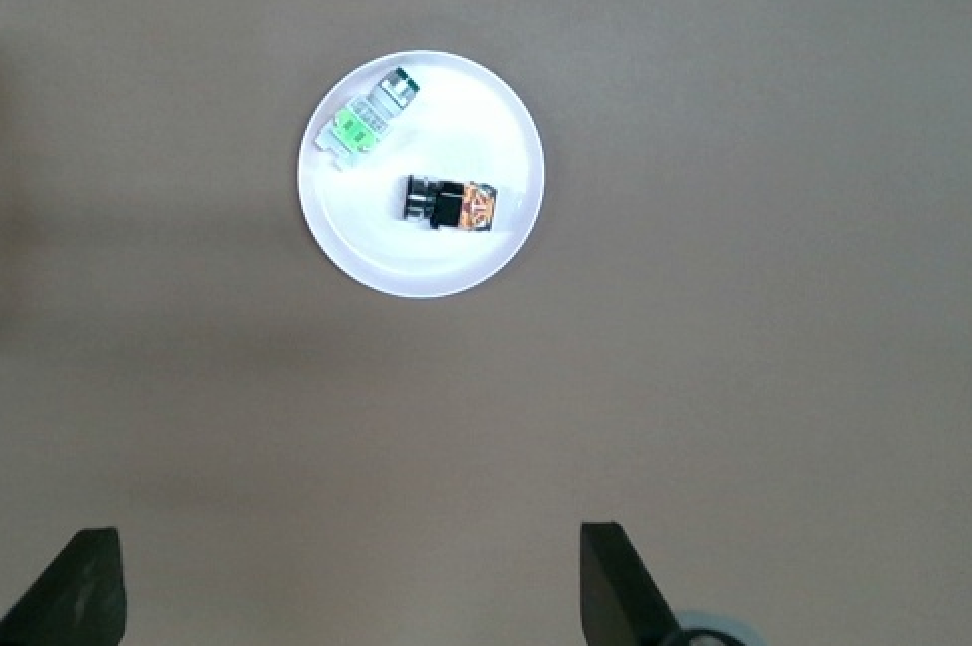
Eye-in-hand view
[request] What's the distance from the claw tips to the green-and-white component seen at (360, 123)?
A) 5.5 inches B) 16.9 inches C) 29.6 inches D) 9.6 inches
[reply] B) 16.9 inches
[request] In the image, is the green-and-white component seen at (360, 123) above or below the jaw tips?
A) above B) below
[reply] A) above
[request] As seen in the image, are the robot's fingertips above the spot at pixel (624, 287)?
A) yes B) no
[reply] B) no
